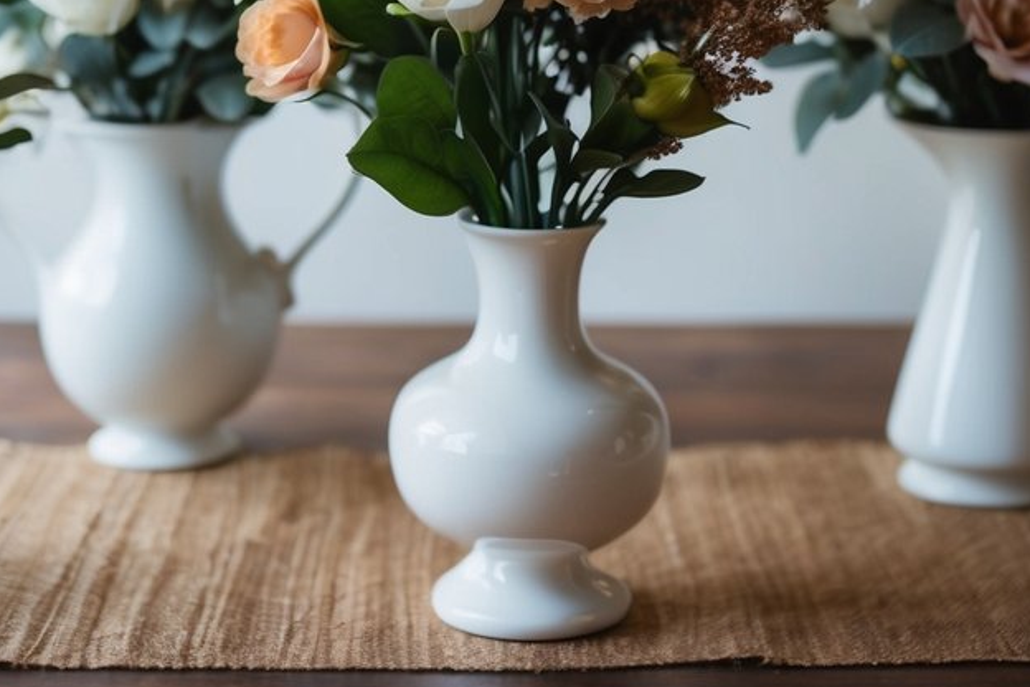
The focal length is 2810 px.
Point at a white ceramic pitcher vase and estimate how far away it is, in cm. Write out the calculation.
Position in the image: (994, 332)
Edges: (986, 504), (1002, 131)
Size in pixels = √((1002 - 986)² + (504 - 131)²) = 373 px
Actual size ≈ 19.8 cm
Distance from the camera = focal length · actual size / size in pixels = 2810 · 19.8 / 373 = 149.2 cm
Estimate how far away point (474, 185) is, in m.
1.30
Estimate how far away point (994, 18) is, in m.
1.45
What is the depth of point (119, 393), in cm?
150.7
